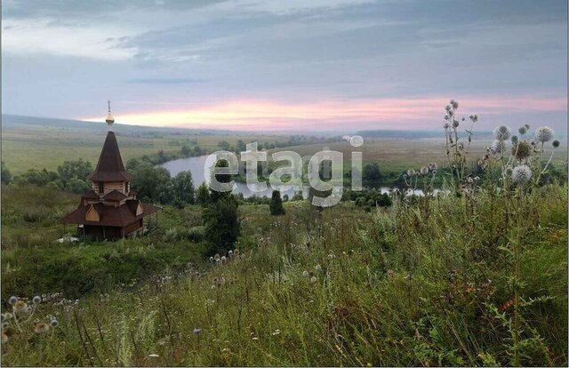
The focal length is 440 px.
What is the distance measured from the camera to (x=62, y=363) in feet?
9.89

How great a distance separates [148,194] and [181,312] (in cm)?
167

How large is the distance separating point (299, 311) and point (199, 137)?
265 cm

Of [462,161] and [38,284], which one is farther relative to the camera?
[38,284]

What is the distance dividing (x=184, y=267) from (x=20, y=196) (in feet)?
7.20

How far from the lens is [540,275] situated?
2688mm

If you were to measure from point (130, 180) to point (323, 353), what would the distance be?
3.11 metres

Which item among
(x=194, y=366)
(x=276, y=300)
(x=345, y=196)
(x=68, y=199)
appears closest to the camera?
(x=194, y=366)

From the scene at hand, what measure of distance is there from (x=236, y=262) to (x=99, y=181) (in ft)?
5.64

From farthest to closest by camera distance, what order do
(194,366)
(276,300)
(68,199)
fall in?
1. (68,199)
2. (276,300)
3. (194,366)

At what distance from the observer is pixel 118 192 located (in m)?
4.72

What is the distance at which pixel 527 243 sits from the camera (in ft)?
10.5

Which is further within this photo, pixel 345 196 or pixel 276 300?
pixel 345 196

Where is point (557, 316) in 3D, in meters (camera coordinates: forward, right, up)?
(2.54, 1.59, -0.77)

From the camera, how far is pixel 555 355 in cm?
241

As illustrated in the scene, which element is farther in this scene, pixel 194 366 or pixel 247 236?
pixel 247 236

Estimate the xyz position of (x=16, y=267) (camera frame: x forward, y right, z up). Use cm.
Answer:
(494, -302, -94)

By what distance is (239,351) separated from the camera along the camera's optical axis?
2682 millimetres

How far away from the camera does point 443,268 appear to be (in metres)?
2.97

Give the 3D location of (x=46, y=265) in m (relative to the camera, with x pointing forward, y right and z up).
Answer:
(5.14, -2.79, -0.95)

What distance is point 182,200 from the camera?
5.55 metres

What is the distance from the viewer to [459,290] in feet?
8.36

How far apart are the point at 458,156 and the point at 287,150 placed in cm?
199
